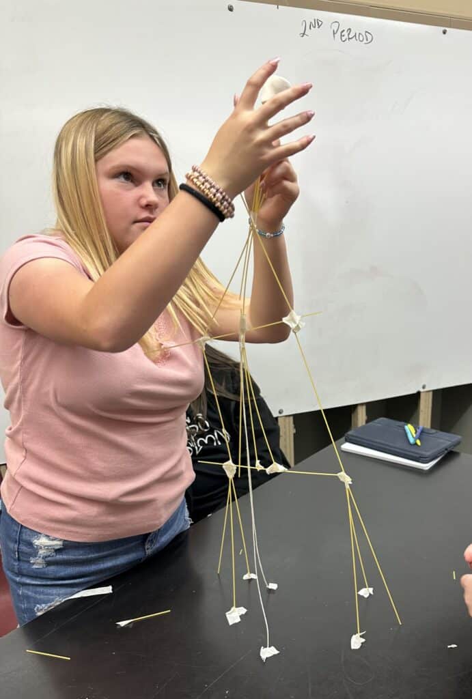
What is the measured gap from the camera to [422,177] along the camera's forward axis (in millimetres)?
1837

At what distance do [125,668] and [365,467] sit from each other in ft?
2.03

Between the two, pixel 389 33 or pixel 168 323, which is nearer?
pixel 168 323

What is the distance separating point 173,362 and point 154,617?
0.35 metres

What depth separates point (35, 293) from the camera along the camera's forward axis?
0.62 meters

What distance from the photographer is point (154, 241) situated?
1.70ft

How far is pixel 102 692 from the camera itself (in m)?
0.56

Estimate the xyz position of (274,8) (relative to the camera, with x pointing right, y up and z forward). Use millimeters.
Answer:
(110, 985, 1551)

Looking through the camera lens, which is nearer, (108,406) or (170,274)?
(170,274)

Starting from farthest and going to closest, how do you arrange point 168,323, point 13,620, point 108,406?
point 13,620, point 168,323, point 108,406

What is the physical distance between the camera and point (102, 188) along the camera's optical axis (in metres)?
0.76

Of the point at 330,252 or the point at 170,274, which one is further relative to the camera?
the point at 330,252

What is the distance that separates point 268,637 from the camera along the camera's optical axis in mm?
632

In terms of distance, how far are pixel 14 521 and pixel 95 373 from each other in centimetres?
29

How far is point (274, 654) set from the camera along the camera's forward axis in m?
0.60

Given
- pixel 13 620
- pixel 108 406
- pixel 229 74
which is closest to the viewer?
pixel 108 406

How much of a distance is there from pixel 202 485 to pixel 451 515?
666mm

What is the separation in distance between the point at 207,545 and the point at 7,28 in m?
1.31

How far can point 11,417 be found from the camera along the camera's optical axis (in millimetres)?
811

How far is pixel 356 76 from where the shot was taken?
1.68 m

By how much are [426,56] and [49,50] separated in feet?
3.87

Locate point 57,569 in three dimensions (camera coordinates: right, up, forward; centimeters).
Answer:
(-26, -32, 78)

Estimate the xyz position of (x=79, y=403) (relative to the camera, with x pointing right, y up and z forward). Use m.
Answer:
(-0.21, -0.07, 0.72)
